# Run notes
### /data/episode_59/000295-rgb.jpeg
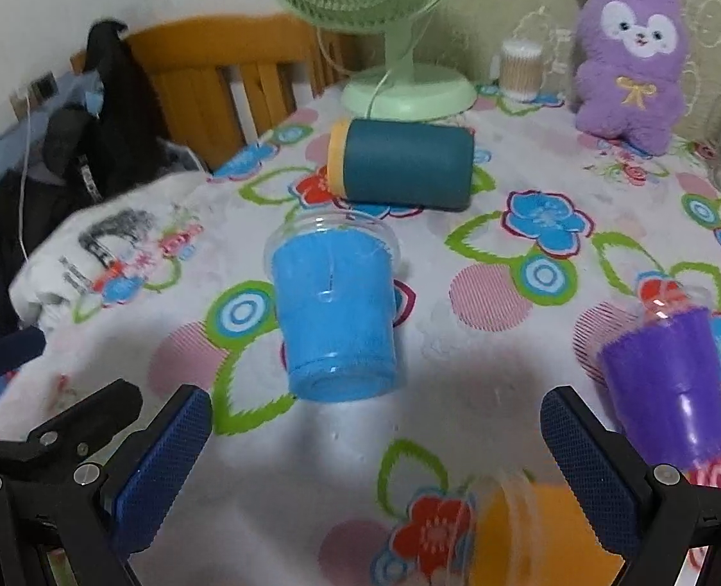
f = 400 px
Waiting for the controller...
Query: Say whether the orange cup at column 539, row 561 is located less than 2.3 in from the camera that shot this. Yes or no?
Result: no
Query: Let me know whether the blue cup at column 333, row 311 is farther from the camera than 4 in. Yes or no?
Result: yes
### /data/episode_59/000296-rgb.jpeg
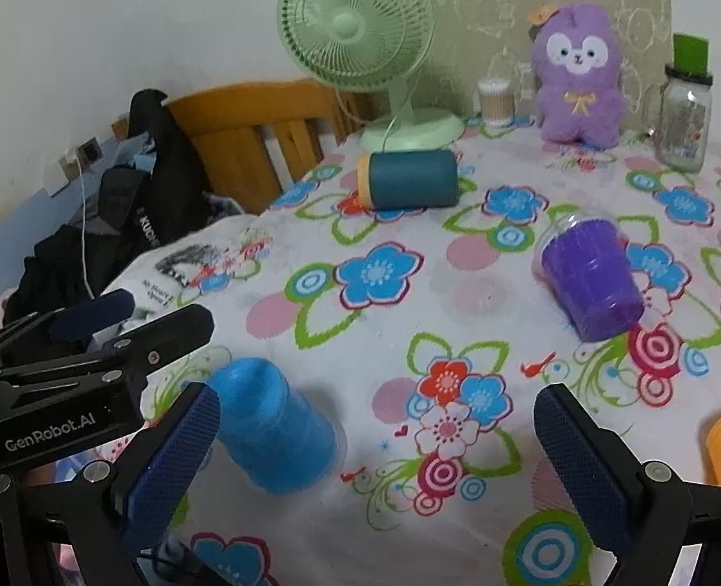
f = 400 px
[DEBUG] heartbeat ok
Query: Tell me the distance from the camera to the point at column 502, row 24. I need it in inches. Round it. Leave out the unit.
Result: 19
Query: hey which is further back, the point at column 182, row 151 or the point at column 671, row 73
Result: point at column 182, row 151
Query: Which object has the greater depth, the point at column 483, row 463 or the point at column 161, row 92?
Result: point at column 161, row 92
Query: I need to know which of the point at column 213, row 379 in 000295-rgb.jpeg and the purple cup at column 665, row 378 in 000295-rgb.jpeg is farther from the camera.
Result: point at column 213, row 379 in 000295-rgb.jpeg
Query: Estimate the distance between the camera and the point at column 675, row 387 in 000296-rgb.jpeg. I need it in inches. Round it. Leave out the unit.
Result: 8
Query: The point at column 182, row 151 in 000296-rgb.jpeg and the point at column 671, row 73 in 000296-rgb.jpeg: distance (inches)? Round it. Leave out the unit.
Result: 42
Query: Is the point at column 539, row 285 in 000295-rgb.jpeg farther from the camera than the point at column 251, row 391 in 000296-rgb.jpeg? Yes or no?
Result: yes
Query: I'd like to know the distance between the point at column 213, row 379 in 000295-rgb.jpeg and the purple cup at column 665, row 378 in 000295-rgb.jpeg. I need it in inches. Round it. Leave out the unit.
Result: 9
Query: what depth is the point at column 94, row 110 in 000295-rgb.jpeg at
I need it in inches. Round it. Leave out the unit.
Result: 26
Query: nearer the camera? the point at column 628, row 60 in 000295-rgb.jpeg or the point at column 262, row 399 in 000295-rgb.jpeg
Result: point at column 262, row 399 in 000295-rgb.jpeg
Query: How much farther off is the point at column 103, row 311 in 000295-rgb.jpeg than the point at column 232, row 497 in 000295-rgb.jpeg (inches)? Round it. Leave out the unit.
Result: 4
